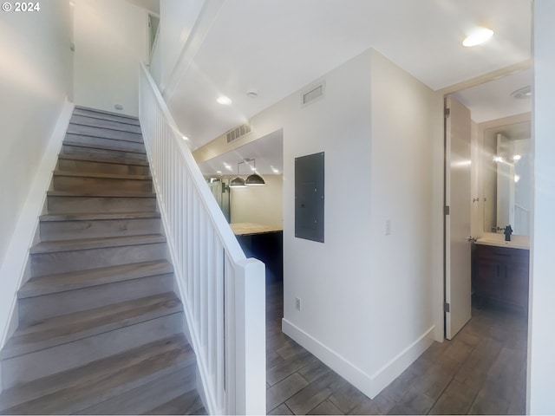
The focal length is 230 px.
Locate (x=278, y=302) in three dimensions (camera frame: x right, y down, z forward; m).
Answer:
(0.02, 1.33, 3.24)

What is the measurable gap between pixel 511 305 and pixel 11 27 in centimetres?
523

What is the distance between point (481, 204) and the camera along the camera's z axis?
3.24 meters

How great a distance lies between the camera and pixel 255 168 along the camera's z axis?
5.27 m

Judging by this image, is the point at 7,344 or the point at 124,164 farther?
the point at 124,164

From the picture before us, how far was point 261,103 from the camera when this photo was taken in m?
2.59

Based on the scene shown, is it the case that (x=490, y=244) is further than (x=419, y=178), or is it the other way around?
(x=490, y=244)

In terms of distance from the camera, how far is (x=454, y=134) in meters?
2.31

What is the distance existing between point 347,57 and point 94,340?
7.91 feet

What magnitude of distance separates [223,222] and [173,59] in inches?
84.6

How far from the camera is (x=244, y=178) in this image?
684cm

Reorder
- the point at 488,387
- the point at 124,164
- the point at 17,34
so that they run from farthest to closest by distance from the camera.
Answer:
the point at 124,164, the point at 488,387, the point at 17,34

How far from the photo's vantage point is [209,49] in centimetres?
171

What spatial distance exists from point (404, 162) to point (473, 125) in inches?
81.3

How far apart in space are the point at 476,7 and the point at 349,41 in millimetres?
674

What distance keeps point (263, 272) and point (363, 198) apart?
1.12m

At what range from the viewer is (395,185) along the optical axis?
1.85 m

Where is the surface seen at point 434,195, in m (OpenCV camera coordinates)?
(1.55, -0.12, 2.29)

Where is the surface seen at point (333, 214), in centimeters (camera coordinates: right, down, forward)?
(47, 5, 194)

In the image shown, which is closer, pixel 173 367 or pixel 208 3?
pixel 173 367

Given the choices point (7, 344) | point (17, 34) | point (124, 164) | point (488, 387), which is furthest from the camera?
point (124, 164)

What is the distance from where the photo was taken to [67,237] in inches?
64.9

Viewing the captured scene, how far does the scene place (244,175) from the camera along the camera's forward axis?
662cm
